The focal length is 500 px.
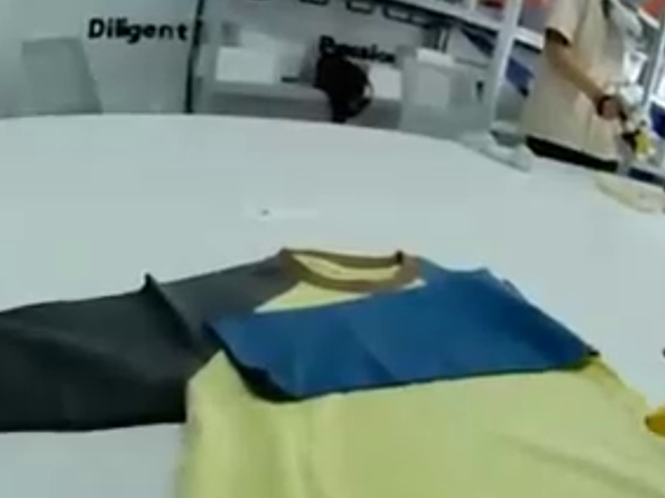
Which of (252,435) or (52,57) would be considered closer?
(252,435)

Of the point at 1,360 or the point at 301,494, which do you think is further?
the point at 1,360

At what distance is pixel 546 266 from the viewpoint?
58.1 centimetres

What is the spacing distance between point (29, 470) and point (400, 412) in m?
0.22

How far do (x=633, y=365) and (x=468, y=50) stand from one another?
10.031ft

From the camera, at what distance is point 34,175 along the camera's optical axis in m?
0.58

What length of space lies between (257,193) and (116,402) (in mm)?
400

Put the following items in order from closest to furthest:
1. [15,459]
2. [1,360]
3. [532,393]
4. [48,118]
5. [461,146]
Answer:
[15,459] < [1,360] < [532,393] < [48,118] < [461,146]

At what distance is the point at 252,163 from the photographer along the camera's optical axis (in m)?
0.74

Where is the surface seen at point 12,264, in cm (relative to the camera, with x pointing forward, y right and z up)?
(36.7, -27.4, -0.5)

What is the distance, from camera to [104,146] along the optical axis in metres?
0.73

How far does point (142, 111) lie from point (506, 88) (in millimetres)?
2385

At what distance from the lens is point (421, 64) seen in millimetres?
2351

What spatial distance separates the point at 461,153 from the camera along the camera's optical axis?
1.18 meters

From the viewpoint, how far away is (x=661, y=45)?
9.558ft

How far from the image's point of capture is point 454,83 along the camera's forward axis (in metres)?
2.44

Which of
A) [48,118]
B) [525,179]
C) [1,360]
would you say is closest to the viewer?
[1,360]

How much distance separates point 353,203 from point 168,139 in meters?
0.38

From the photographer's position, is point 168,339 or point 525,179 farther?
point 525,179

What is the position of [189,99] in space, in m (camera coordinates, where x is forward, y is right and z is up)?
(2.536, -0.762, 0.818)

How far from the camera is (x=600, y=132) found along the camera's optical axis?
1467mm

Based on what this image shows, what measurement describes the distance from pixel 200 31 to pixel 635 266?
2.40 meters

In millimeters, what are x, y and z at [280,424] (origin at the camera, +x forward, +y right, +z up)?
(263, -29, -96)
